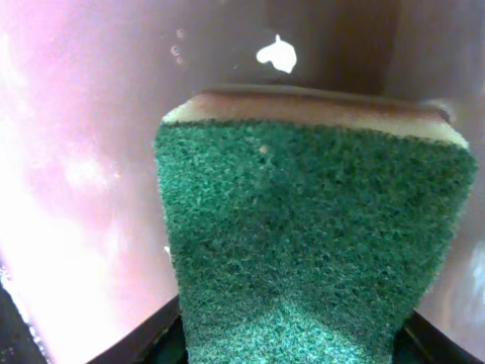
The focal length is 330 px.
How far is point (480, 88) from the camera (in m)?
0.074
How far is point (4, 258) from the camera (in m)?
0.112
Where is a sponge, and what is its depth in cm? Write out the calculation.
Pixel: (316, 180)
Edge pixels: (167, 225), (455, 225)
Size in the image = 455 - 167 = 288 px
Real size ≈ 5.3 cm
Depth = focal length · real size / size in the image = 330 · 5.3 / 288 = 6.1 cm
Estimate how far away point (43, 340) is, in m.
0.129
